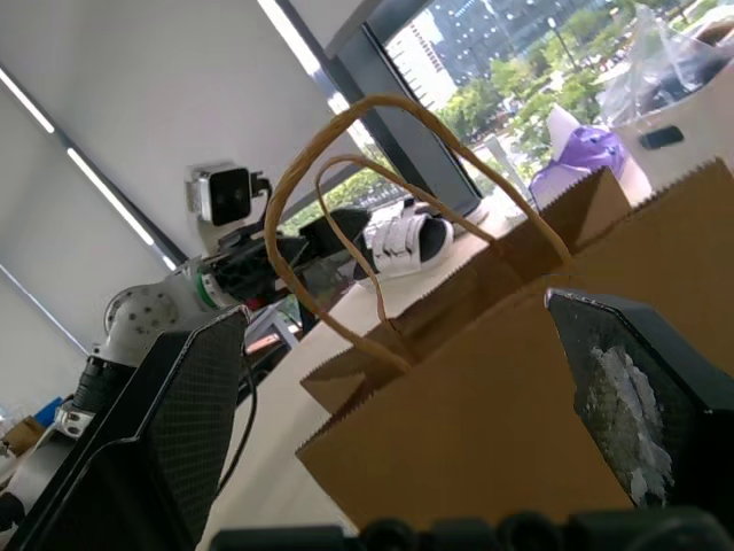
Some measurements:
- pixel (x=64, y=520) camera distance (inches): 2.1
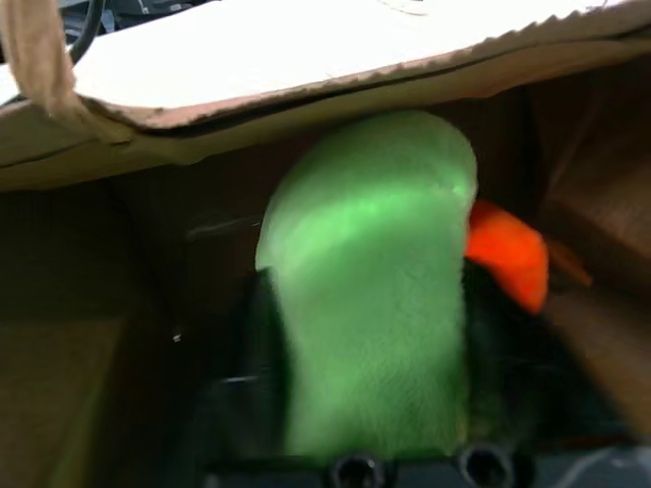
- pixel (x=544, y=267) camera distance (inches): 5.8
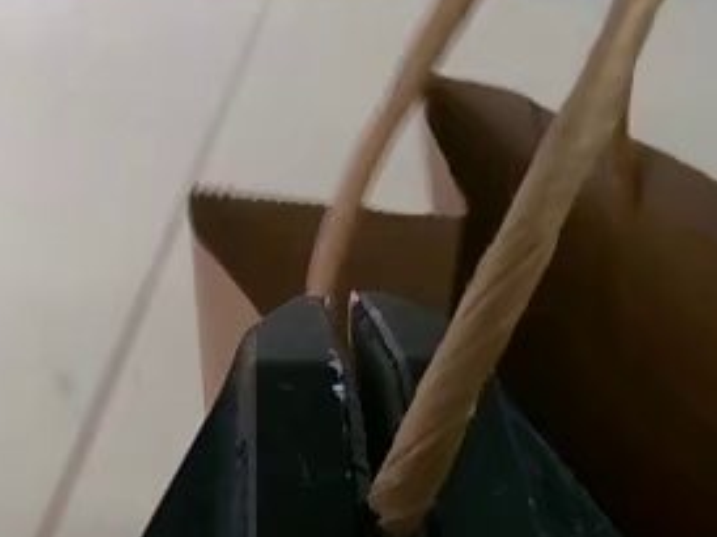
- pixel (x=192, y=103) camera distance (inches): 21.0
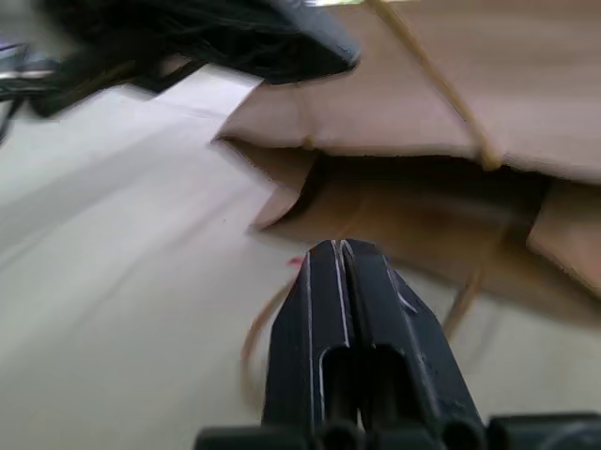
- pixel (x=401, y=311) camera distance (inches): 2.6
